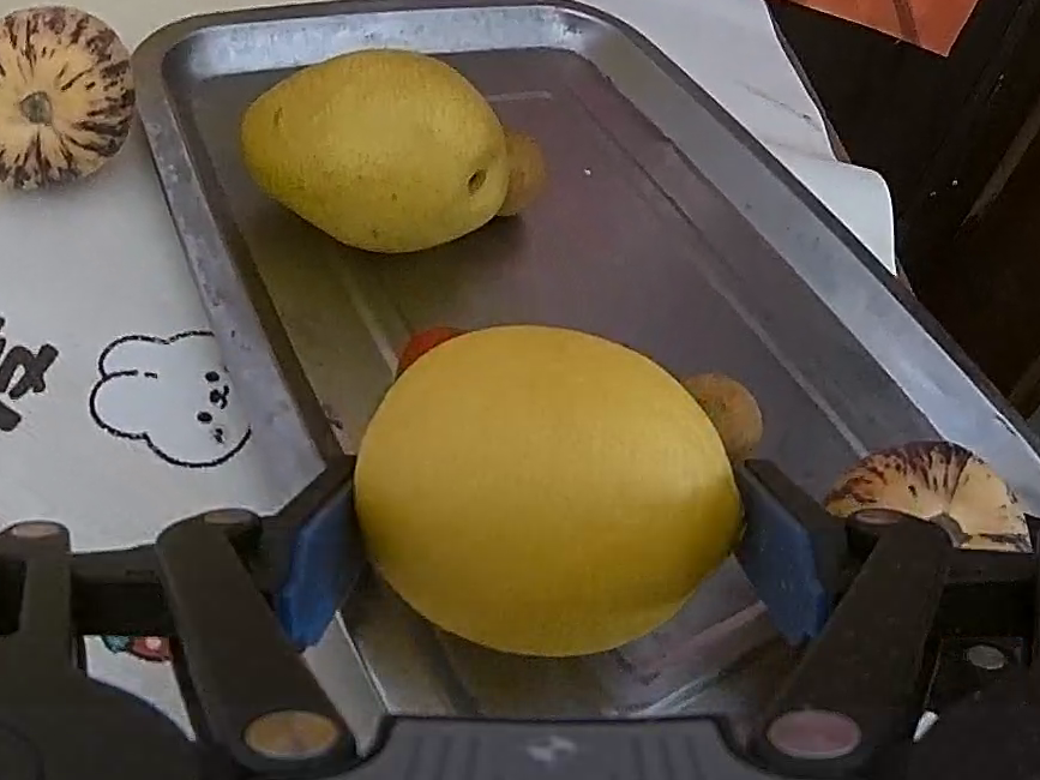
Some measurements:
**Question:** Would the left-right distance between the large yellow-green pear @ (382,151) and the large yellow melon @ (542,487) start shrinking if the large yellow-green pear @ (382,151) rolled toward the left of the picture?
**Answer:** no

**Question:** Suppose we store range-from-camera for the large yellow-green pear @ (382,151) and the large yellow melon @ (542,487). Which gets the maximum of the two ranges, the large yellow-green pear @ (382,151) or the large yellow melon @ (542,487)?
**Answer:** the large yellow-green pear

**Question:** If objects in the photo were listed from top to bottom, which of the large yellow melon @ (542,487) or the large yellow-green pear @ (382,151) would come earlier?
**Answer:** the large yellow-green pear

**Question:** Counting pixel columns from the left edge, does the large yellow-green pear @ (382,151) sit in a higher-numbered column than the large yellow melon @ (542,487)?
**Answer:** no

